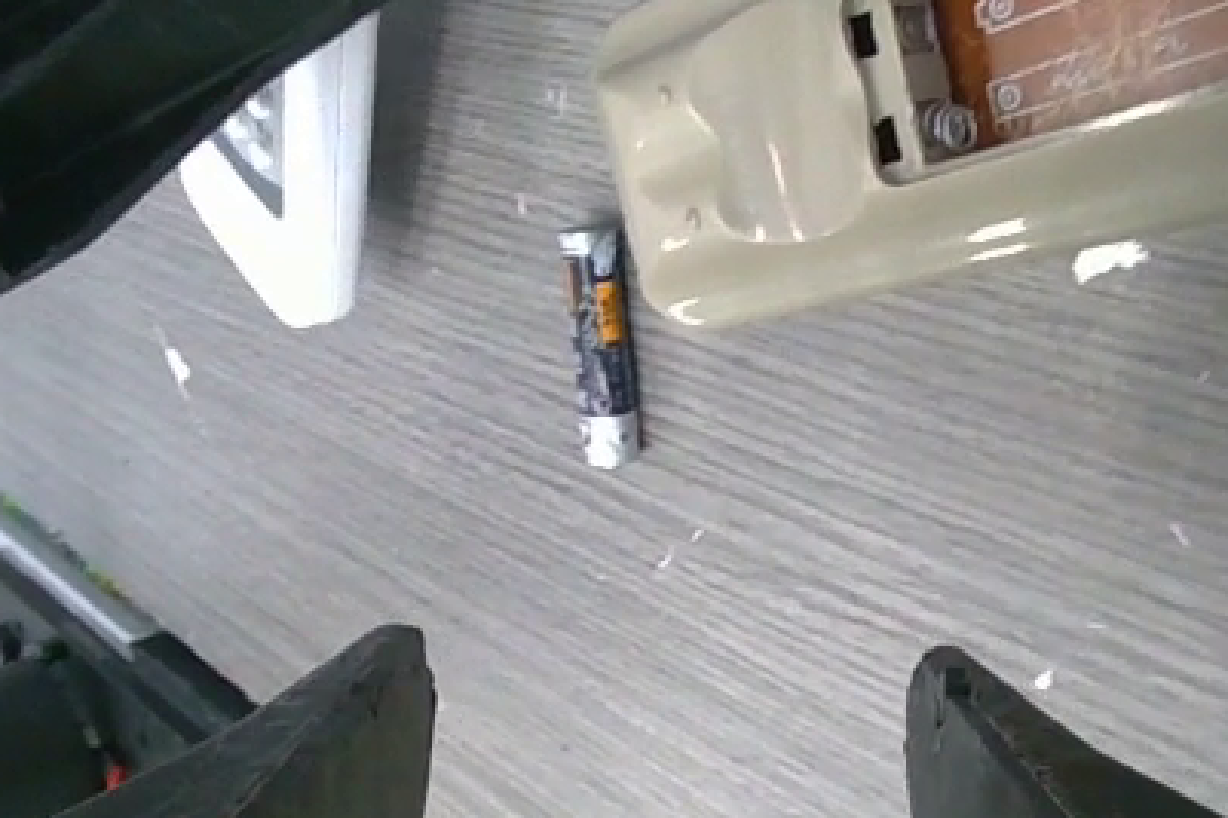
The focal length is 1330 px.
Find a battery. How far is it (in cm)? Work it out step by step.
Position in the image: (598, 292)
Opposite edges: (589, 224), (615, 468)
Apparent span = √((615 - 589)² + (468 - 224)²) = 245 px
Real span ≈ 4.3 cm
Depth = focal length × real span / apparent span = 1330 × 4.3 / 245 = 23.3 cm
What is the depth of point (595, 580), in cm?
26.4
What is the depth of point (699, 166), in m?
0.183
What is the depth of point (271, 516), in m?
0.357
